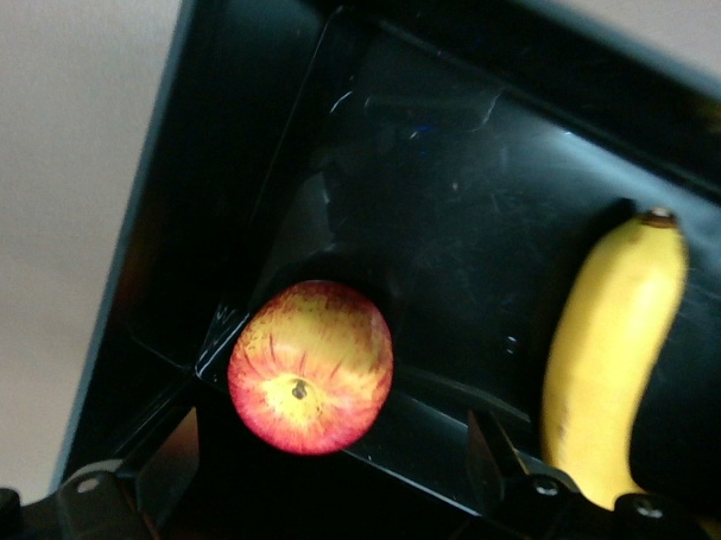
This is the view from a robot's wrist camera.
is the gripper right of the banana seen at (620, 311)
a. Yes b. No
b. No
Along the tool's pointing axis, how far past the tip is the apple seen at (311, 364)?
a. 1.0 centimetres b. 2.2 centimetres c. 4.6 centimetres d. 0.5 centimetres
b. 2.2 centimetres
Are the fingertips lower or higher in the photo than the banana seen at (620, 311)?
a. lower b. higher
a. lower
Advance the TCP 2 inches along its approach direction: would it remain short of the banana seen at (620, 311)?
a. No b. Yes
a. No
